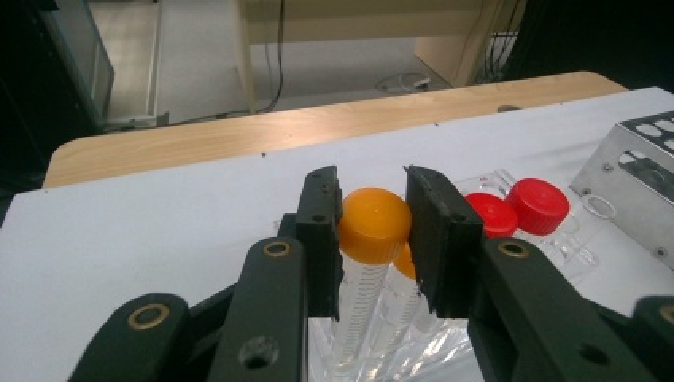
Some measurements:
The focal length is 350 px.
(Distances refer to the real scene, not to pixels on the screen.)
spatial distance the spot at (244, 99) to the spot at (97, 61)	0.62 m
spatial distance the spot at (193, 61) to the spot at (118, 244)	2.06 m
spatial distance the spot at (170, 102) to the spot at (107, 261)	1.65 m
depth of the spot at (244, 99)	1.74 m
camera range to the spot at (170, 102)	1.68 m
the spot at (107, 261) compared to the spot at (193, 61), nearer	the spot at (107, 261)
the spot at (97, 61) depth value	1.43 m
